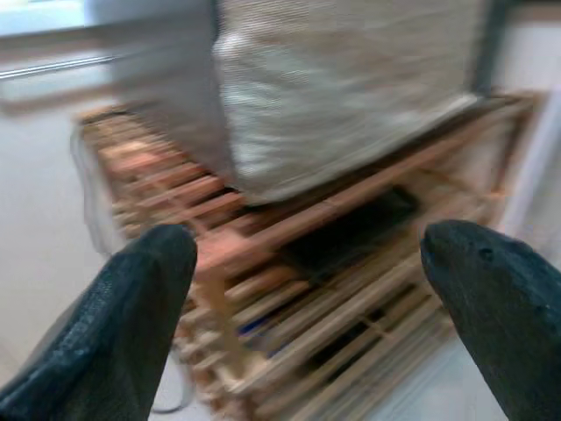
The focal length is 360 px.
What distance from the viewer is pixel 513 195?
645 mm

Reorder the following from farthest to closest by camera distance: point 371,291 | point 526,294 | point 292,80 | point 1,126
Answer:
point 1,126 > point 371,291 > point 292,80 > point 526,294

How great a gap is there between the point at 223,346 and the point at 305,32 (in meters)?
0.302

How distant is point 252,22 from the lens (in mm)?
241

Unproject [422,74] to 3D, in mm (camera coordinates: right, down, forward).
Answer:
(148, -137, 366)

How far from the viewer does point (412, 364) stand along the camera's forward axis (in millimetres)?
848

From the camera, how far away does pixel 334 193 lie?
1.166 ft

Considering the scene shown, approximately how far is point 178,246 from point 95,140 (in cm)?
52.3

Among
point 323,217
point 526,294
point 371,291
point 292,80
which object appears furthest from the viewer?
point 371,291

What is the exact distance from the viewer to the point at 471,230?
0.082 m

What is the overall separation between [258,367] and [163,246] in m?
0.370

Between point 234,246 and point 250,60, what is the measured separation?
5.81 inches

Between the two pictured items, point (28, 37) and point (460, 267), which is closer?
point (460, 267)

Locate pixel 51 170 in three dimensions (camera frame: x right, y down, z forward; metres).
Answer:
(-0.412, -0.063, 0.635)

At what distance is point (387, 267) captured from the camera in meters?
0.522

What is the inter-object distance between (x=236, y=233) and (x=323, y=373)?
15.05 inches

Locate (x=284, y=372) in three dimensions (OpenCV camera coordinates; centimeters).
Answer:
(0.5, 20.5, 43.3)

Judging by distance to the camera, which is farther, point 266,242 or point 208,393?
point 208,393

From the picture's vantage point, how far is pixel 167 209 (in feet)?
1.214

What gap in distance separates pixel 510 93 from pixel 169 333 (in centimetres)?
64.0

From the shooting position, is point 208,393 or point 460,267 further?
point 208,393

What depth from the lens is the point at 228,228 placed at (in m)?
0.318

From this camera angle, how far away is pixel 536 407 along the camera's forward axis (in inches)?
2.53
